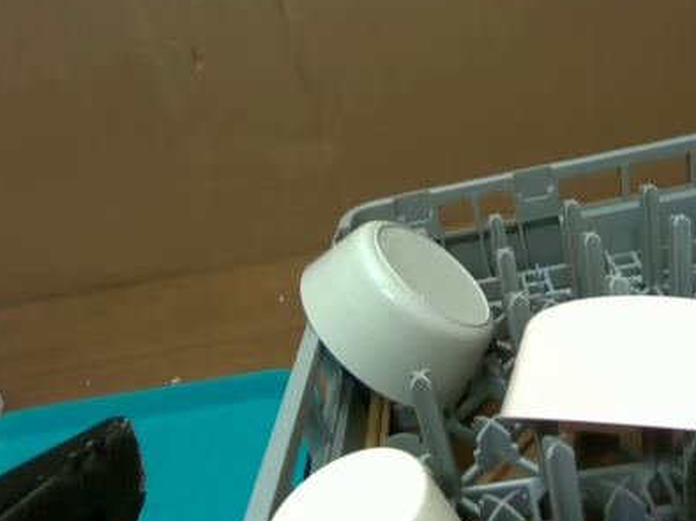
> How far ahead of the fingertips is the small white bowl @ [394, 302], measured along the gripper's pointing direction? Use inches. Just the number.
7.0
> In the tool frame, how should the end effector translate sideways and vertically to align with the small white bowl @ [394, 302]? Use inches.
0.4 left, 3.0 down
